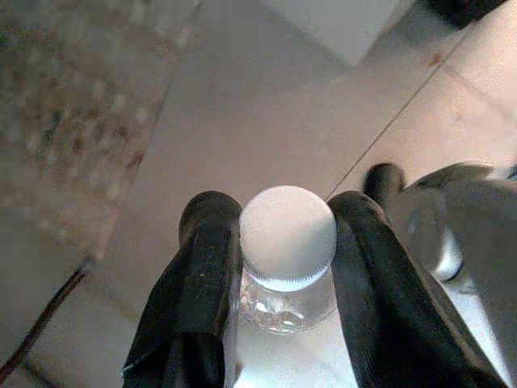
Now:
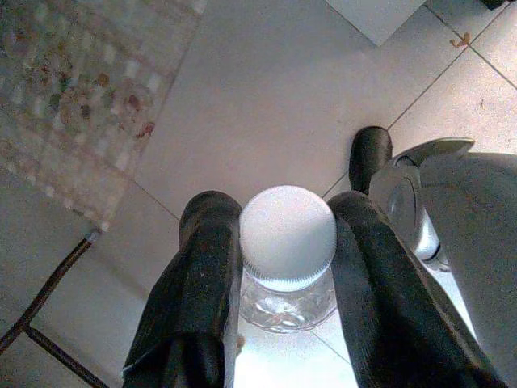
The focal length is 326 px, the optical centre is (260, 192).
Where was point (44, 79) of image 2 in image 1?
[38, 116]
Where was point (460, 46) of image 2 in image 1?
[432, 65]
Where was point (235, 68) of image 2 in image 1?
[218, 96]
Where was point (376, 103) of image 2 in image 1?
[356, 124]
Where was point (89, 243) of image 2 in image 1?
[82, 274]
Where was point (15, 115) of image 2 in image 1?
[11, 151]
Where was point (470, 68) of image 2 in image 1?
[445, 85]
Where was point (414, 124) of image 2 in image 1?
[395, 141]
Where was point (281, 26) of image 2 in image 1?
[260, 55]
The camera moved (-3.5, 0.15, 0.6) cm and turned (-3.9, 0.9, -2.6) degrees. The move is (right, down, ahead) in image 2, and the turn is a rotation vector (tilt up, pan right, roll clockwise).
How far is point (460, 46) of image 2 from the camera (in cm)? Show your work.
Match in image 1: (432, 65)
Lens distortion: small
With the camera's turn undone = (432, 65) rotated by (3.9, -0.9, 2.6) degrees = (436, 48)
Parallax in x = 436 − 460 = -24 px
Pixels from centre = 436 − 260 = 176 px
Depth = (focal length × move right − pixels from centre × move ahead) ÷ parallax = (326 × (-3.5) − 176 × 0.6) ÷ (-24) = (-1141 − 105.6) ÷ (-24) = -1246.6 ÷ (-24) = 51.9 cm
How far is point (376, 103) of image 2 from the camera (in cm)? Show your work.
Match in image 1: (356, 124)
Lens distortion: small
With the camera's turn undone = (356, 124) rotated by (3.9, -0.9, 2.6) degrees = (355, 105)
Parallax in x = 355 − 376 = -21 px
Pixels from centre = 355 − 260 = 95 px
Depth = (focal length × move right − pixels from centre × move ahead) ÷ parallax = (326 × (-3.5) − 95 × 0.6) ÷ (-21) = (-1141 − 57) ÷ (-21) = -1198 ÷ (-21) = 57.0 cm
